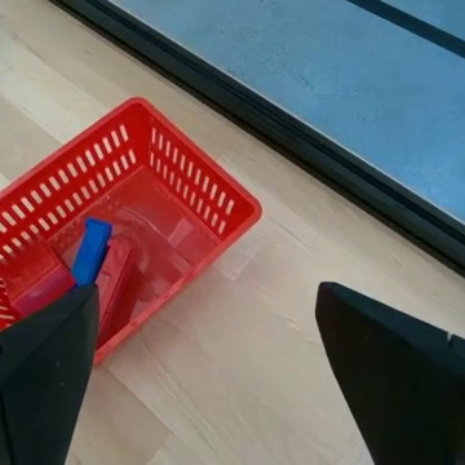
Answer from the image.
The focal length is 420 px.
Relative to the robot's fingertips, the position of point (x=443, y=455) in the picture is lower.
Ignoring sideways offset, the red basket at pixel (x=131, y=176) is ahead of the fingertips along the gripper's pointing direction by 20.2 centimetres.
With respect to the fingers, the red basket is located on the left.
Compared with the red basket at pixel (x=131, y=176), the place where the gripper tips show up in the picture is lower.
